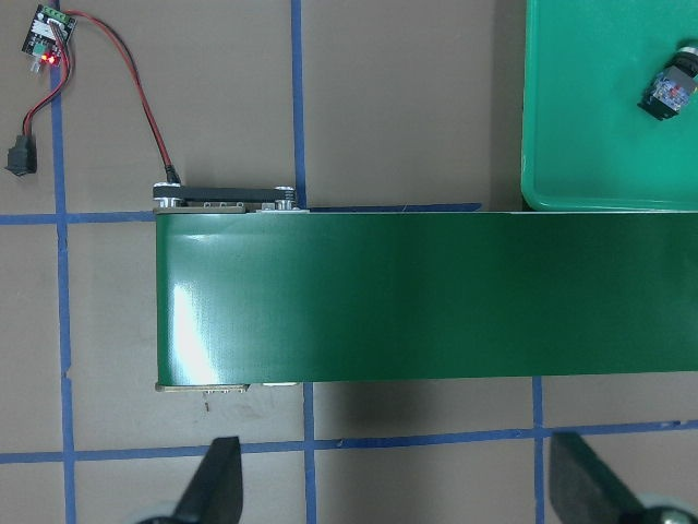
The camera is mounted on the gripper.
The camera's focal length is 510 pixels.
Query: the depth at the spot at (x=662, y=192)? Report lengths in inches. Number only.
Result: 21.1
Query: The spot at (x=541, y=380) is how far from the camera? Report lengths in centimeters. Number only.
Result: 53.3
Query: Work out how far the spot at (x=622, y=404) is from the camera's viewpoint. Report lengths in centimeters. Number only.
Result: 53.8
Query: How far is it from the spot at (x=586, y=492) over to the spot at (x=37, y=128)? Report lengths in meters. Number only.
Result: 0.565
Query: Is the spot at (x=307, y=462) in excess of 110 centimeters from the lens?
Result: No
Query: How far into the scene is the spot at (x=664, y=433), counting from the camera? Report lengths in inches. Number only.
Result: 21.3
